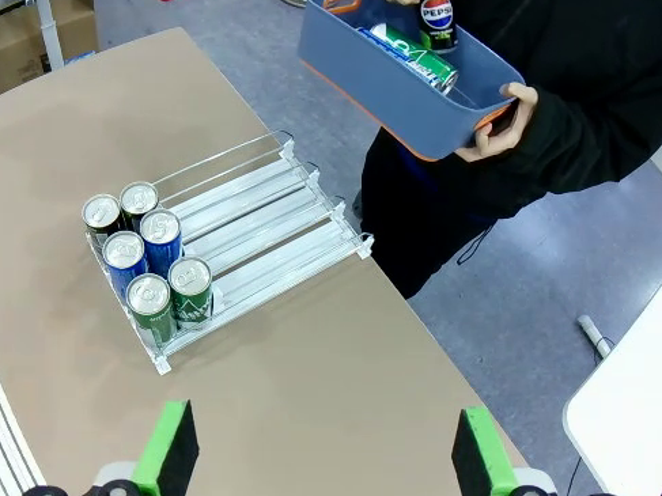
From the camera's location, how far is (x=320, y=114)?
215.9 cm

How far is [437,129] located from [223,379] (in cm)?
42.9

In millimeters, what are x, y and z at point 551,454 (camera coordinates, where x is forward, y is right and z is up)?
(1633, 855, -778)

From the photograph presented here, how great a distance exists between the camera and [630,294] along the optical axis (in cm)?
211.7

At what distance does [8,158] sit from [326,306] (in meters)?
0.625

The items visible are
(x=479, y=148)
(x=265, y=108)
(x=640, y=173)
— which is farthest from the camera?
(x=640, y=173)

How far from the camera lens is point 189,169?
2.631ft

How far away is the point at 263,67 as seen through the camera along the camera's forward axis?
2.225 metres

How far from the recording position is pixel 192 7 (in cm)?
235.9

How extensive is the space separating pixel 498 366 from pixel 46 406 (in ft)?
5.273

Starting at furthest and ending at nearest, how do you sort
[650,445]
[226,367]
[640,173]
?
[640,173] → [650,445] → [226,367]

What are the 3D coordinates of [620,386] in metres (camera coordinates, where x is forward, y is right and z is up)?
(0.784, 0.548, -0.251)

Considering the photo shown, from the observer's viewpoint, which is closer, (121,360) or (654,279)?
(121,360)

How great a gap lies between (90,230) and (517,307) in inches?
68.17

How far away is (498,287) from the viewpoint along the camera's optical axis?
194.4 cm

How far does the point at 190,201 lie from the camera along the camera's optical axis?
0.766 meters

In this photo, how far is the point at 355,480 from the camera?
0.611 m

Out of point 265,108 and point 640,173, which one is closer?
point 265,108

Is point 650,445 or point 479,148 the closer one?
point 479,148

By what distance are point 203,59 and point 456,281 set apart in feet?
4.382

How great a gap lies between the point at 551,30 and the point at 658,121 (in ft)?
0.689

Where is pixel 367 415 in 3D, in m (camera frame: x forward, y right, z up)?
(0.660, 0.053, -0.234)

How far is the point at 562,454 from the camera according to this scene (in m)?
1.643
